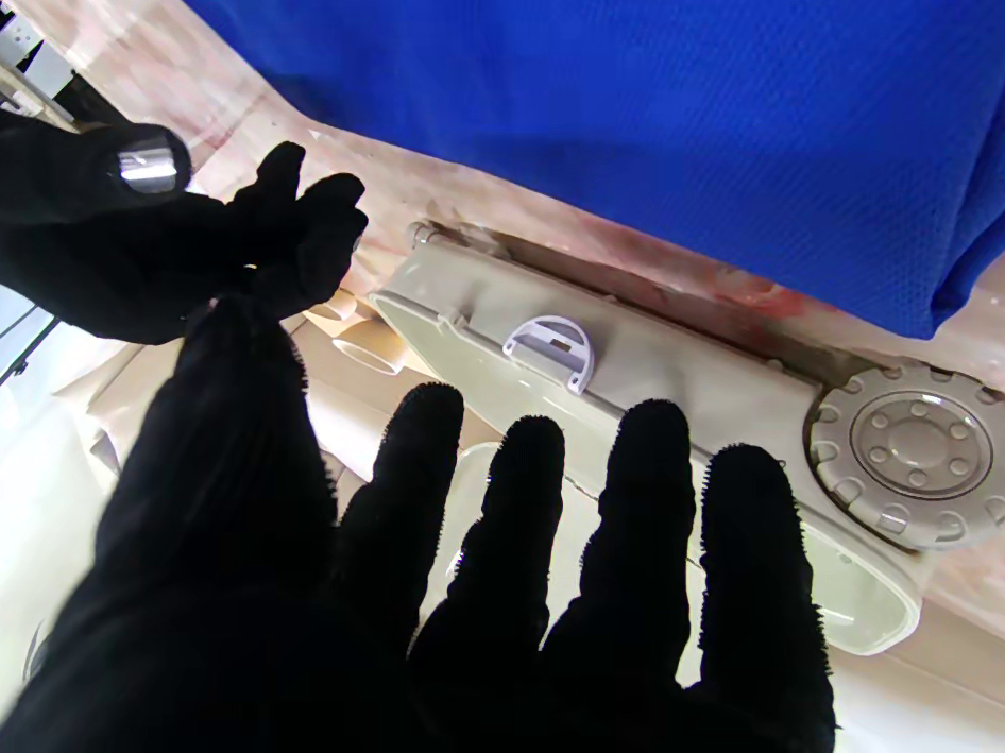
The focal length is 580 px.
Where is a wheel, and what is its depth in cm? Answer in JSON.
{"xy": [919, 448], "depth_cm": 17.4}
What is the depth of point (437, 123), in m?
0.194
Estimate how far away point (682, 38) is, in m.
0.117
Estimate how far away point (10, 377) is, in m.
1.579
